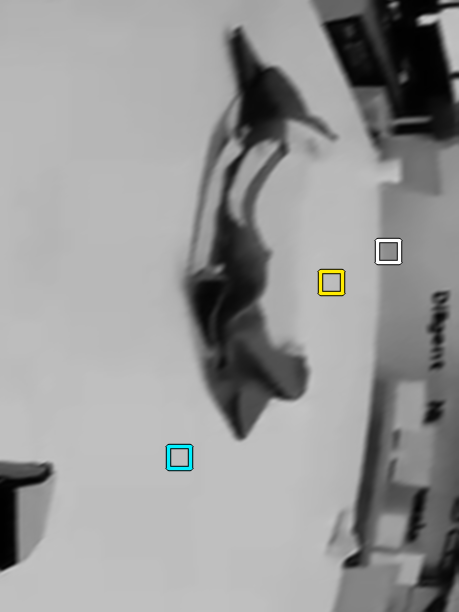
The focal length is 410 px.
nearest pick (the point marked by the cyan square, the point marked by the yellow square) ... the point marked by the cyan square
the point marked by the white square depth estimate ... 270.7 centimetres
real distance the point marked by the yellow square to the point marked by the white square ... 225.0 centimetres
